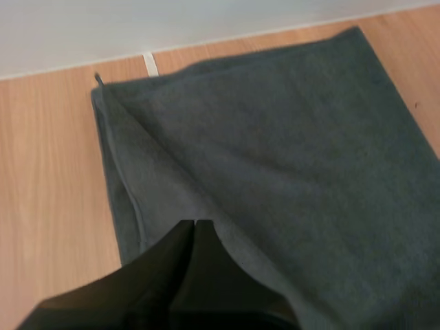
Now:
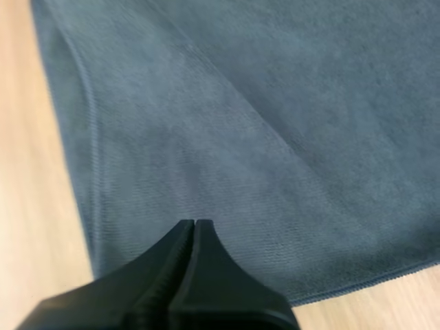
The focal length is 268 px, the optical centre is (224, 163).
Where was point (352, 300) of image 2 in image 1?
out of view
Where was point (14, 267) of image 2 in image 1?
out of view
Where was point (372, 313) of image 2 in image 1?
out of view
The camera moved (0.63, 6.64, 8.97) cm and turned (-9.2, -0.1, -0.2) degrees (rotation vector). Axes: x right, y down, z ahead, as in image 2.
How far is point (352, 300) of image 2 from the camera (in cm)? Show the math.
Same point in image 1: out of view, so can't triangulate
Depth by eye ≈ 19.1 cm
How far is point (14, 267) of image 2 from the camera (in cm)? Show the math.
Same point in image 1: out of view, so can't triangulate
Depth by eye ≈ 17.3 cm
